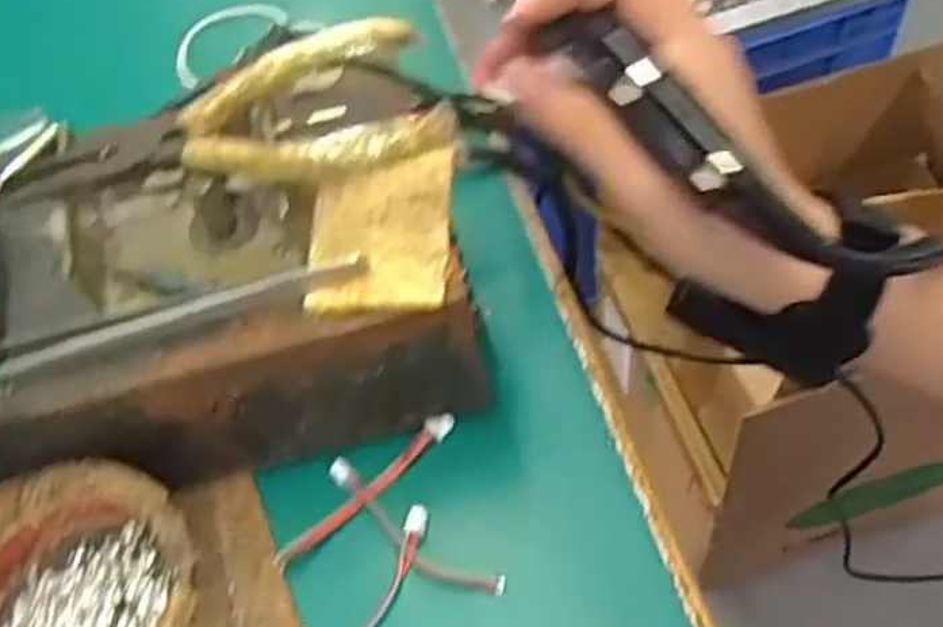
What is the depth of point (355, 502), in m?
0.324
